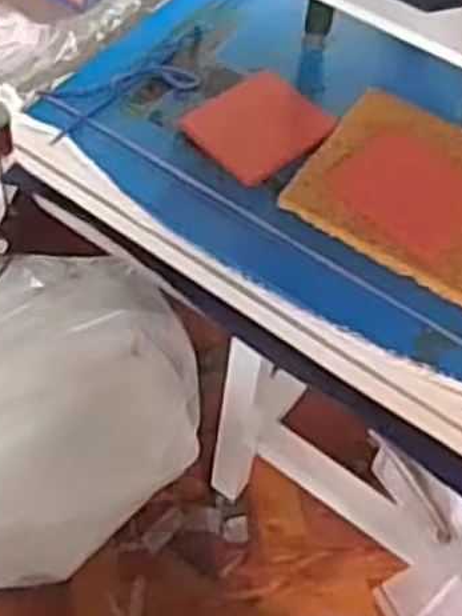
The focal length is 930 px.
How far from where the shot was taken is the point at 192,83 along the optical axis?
0.730 m

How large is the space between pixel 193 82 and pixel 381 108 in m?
0.149

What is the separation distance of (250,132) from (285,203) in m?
0.074

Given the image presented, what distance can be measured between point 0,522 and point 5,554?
38 mm

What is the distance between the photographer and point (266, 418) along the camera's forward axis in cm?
143.0

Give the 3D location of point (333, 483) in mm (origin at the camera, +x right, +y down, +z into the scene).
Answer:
(144, 246, 1414)

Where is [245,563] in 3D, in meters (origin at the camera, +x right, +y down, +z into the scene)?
(0.019, 0.390, 1.540)

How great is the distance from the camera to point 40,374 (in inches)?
52.63

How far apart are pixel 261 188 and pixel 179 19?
203mm

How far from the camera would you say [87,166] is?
683mm

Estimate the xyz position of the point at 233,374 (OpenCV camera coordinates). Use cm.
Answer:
(0.2, 8.0, 121.0)

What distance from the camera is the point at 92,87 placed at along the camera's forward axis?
28.11 inches

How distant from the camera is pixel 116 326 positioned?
4.468 ft

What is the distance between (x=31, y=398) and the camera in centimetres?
133.4

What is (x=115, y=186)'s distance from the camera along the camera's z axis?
0.677 meters

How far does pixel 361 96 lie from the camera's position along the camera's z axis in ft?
2.391

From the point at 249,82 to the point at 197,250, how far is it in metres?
0.164
